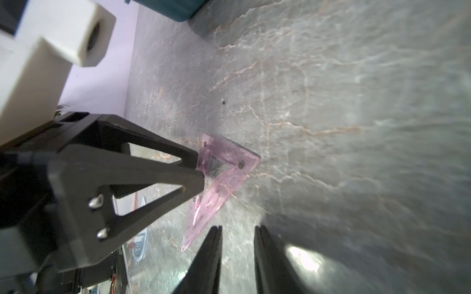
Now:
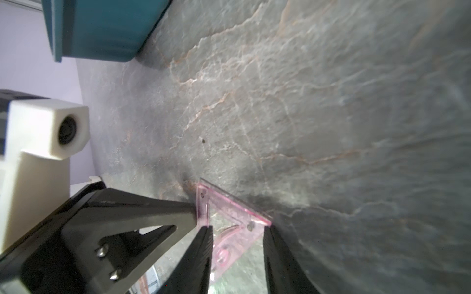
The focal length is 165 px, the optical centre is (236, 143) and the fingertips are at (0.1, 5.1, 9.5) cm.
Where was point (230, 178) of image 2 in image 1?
[237, 139]
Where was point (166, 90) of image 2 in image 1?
[205, 53]
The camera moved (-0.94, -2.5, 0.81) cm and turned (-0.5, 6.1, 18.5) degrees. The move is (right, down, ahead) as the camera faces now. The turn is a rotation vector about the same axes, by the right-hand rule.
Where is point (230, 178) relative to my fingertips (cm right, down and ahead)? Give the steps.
Same point in image 1: (237, 139)
Lens distortion: small
Corrected for the turn = (237, 139) rotated by (0.5, -6.1, -18.5) degrees = (218, 140)
Parallax in y = 140 - 178 = -38 px
Pixels from centre = 140 - 143 = -3 px
Depth = (focal length * move down - pixels from centre * move ahead) / parallax = (165 * (-2.5) - (-3) * 0.81) / (-38) = (-412.5 - (-2.43)) / (-38) = -410.07 / (-38) = 10.8 cm
Right of the camera = (x - centre x) * depth / focal length = (230 - 236) * 10.8 / 165 = -0.4 cm
Down from the camera = (y - centre y) * depth / focal length = (178 - 143) * 10.8 / 165 = 2.3 cm
From the fingertips = (right, down, depth) - fingertips = (-0.4, 2.3, 10.8) - (0.1, 5.1, 9.5) = (-0.5, -2.8, 1.3) cm
Would the fingertips close on that exact spot? no
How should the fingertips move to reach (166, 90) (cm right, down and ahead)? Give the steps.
Same point in image 1: (205, 53)
Lens distortion: small, but non-square pixels can throw off triangulation
Depth by eye ~ 15.8 cm
Right of the camera ~ -6.7 cm
Down from the camera ~ -4.7 cm
From the fingertips = (right, down, depth) - fingertips = (-6.7, -4.7, 15.8) - (0.1, 5.1, 9.5) = (-6.8, -9.8, 6.3) cm
Would the fingertips close on that exact spot? no
